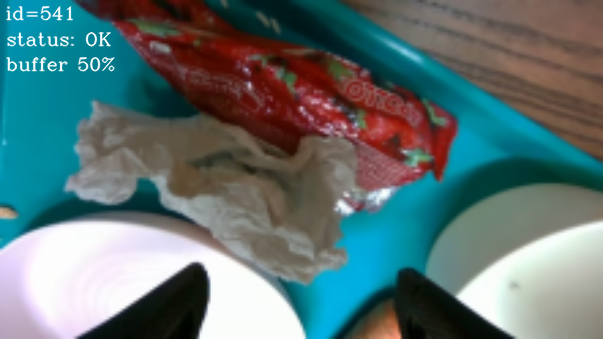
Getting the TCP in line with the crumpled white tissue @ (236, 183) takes 2 cm left and 2 cm up.
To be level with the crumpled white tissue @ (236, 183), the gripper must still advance 2 cm.
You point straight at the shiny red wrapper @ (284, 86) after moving 1 cm left and 5 cm up.
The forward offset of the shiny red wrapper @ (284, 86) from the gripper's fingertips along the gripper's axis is 3 cm.
